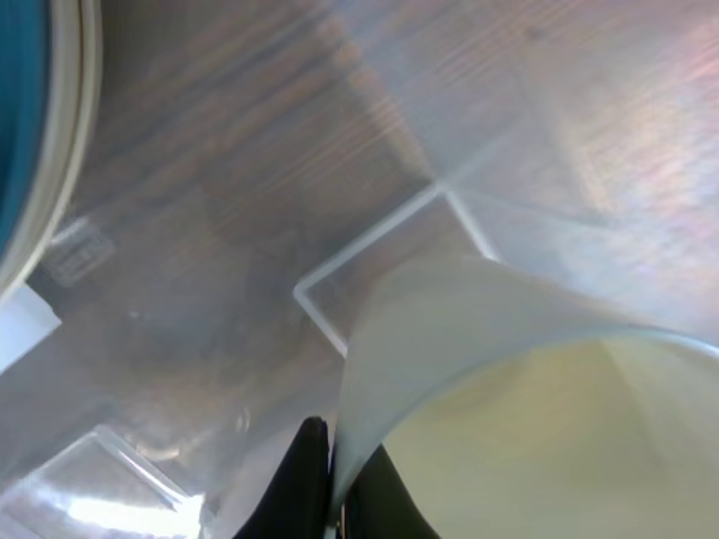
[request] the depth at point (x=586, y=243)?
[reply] 20.2 cm.
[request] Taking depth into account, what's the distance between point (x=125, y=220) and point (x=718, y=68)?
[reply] 22.7 cm.
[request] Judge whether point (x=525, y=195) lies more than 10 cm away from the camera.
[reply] Yes.
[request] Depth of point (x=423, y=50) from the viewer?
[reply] 16.9 cm.
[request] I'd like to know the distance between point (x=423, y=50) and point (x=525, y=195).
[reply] 6.7 cm.
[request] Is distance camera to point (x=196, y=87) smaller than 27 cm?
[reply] Yes.
